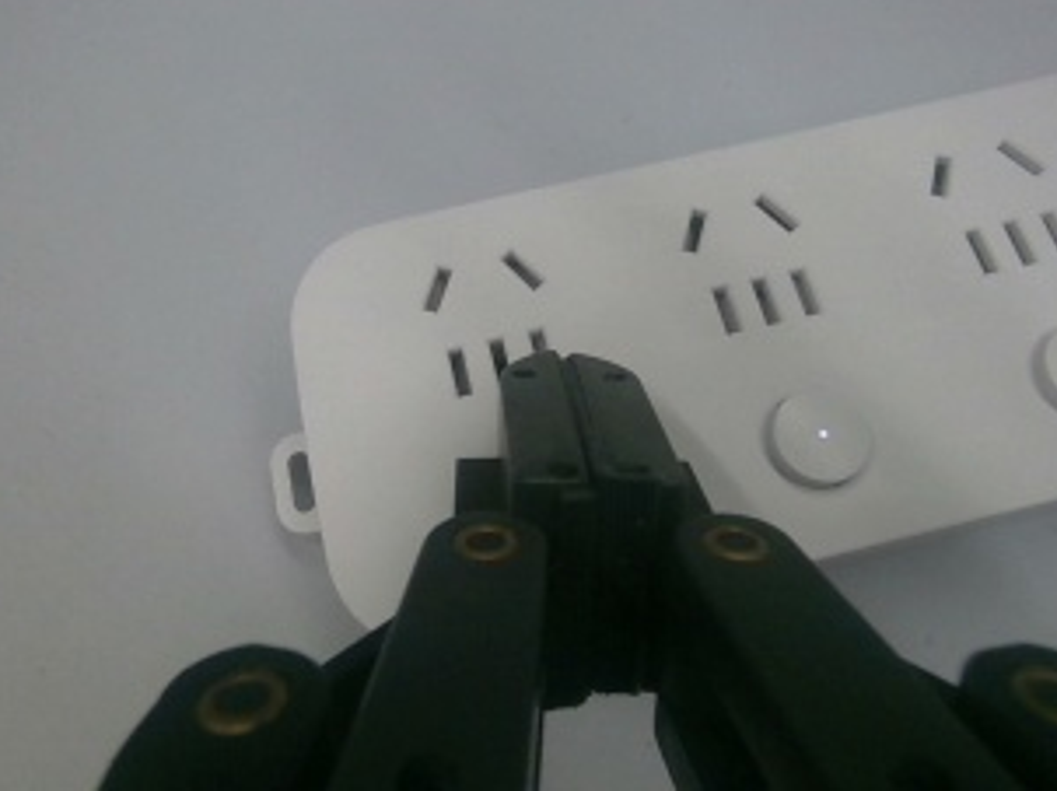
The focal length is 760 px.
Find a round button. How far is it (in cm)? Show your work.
Location: (817, 428)
Edge pixels: (772, 428), (871, 453)
Size in pixels = sqrt((871 - 772)^2 + (453 - 428)^2) = 102 px
True size: about 1.4 cm
Distance from the camera = focal length * true size / size in pixels = 760 * 1.4 / 102 = 10.4 cm
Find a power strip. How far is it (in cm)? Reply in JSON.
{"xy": [897, 295], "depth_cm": 11.5}
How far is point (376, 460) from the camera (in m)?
0.110
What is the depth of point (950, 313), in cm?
11.3
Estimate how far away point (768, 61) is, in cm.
16.6
